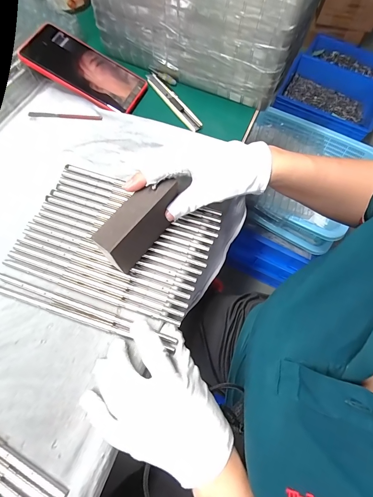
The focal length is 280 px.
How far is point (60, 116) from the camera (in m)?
0.40
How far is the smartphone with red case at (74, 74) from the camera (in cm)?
40.2
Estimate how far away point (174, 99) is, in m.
0.41
